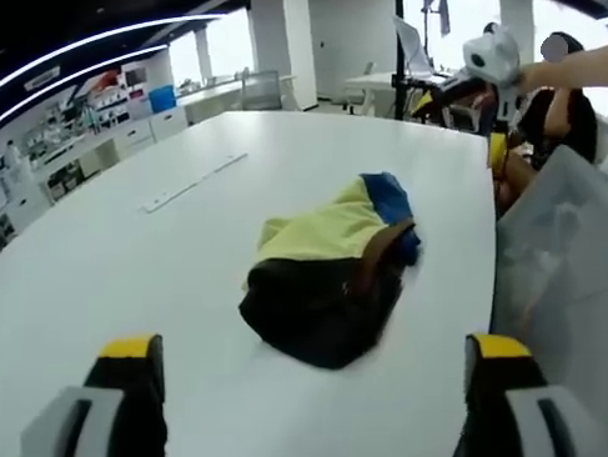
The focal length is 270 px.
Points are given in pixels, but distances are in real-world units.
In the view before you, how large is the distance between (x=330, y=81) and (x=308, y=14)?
152.3cm

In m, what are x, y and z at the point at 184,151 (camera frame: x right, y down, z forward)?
(-0.394, -0.251, 0.776)

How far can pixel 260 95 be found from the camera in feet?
8.97

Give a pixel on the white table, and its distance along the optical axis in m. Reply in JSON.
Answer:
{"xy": [115, 272], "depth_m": 0.334}

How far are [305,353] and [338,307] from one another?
0.05 m

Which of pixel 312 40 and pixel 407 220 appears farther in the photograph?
pixel 312 40

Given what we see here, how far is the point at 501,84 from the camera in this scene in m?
0.24

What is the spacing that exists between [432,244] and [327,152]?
0.37 m

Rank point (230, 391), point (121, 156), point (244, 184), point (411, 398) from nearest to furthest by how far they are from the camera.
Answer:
point (411, 398)
point (230, 391)
point (244, 184)
point (121, 156)

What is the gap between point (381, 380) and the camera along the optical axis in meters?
0.19

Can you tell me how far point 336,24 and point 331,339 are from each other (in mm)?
5579

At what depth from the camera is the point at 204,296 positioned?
29.0 centimetres

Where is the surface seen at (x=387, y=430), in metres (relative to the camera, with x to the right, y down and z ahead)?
(0.064, 0.158, 0.154)

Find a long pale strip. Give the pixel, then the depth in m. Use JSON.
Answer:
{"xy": [192, 184], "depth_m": 0.545}

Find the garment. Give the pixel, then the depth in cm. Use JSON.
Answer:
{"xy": [335, 272], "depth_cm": 23.2}

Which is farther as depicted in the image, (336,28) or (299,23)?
(336,28)

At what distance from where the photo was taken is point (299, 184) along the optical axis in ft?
1.59

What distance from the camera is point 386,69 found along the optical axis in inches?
162.70

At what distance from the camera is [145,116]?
2.19m

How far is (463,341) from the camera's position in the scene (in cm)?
20.3
